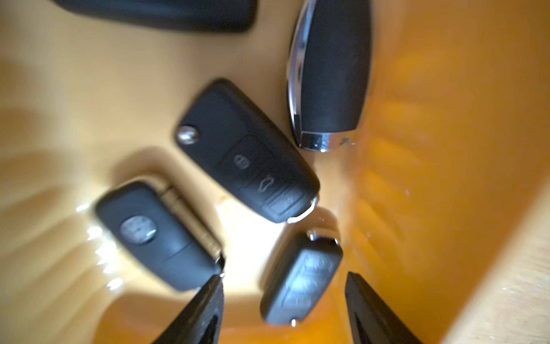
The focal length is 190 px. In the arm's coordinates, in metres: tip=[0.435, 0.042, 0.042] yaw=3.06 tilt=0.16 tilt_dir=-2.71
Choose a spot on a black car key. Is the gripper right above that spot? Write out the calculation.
Black car key: pixel (300, 280)
Going straight down, the gripper lands at: (275, 241)
Error right in the picture ≈ 0.015 m
Error up in the picture ≈ -0.019 m
Picture right, in the arm's axes = (cos(yaw), sin(yaw)) = (cos(3.06), sin(3.06)) = (-0.997, 0.082)
Picture up, in the arm's axes = (-sin(yaw), cos(yaw)) = (-0.082, -0.997)
Move = error right * picture right + error up * picture up = 0.015 * (-0.997, 0.082) + (-0.019) * (-0.082, -0.997) = (-0.013, 0.020) m
Target = tip + move = (0.435, 0.042) + (-0.013, 0.020) = (0.422, 0.062) m
Length of the move = sqrt((-0.013)^2 + 0.020^2) = 0.024 m
Lined up (within 0.02 m)? 0.024 >= 0.02, so no
